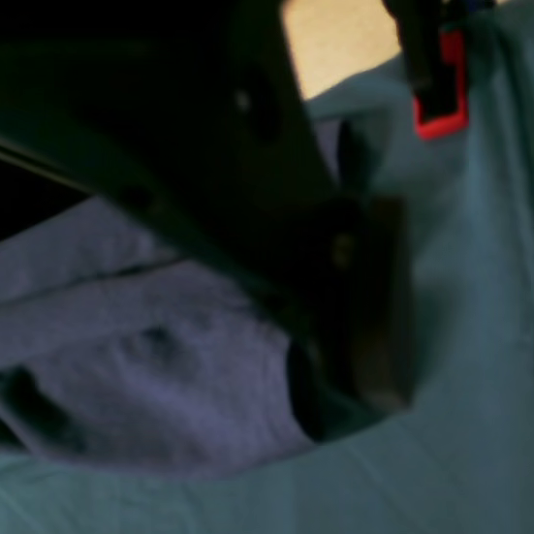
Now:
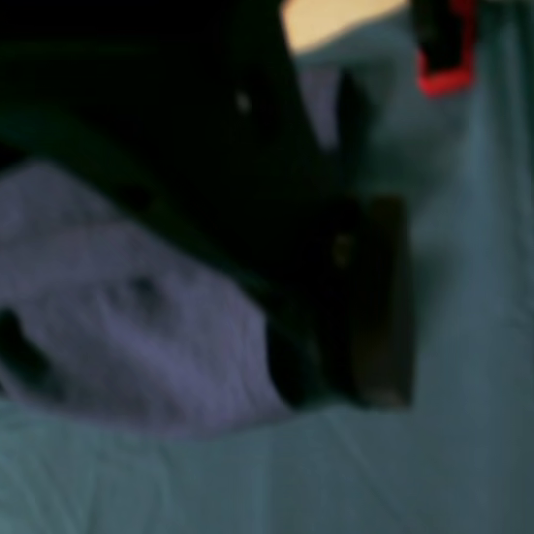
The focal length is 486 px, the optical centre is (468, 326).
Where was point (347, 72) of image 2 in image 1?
[346, 121]
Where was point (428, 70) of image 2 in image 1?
[424, 116]
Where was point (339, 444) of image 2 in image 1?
[362, 471]
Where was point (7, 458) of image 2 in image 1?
[27, 511]
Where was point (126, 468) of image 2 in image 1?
[151, 511]
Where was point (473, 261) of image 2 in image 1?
[477, 288]
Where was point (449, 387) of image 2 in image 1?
[464, 408]
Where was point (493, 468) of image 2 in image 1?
[513, 483]
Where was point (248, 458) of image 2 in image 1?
[273, 492]
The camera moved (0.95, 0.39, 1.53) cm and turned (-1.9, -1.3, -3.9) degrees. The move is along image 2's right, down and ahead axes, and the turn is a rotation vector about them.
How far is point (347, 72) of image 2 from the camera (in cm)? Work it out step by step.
Same point in image 1: (346, 121)
Lens distortion: too large to triangulate
Depth by eye ~ 27.4 cm
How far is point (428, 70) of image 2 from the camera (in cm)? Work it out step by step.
Same point in image 1: (424, 116)
Lens distortion: too large to triangulate
Depth by eye ~ 24.7 cm
